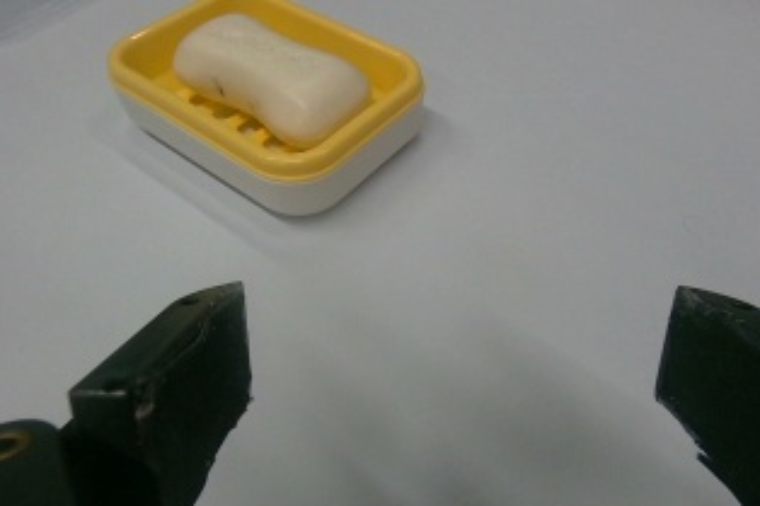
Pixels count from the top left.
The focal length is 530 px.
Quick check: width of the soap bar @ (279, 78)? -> 0.037 m
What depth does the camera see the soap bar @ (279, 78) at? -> 0.218 m
